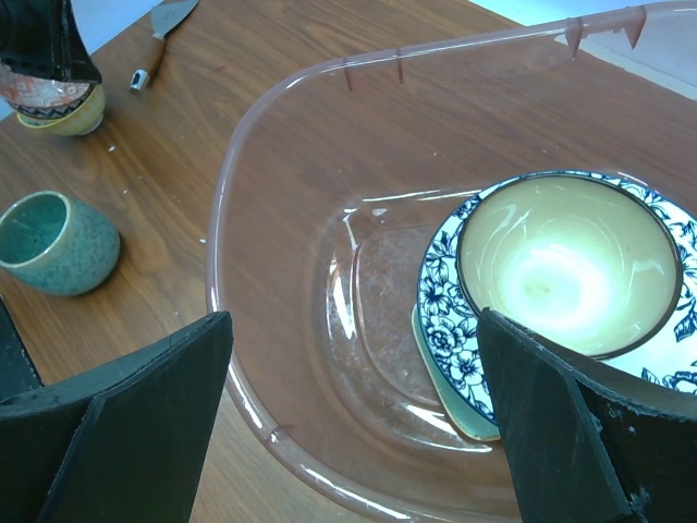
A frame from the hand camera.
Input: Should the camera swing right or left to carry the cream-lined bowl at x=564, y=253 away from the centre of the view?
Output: left
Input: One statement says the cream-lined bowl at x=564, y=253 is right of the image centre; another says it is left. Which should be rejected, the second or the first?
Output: the second
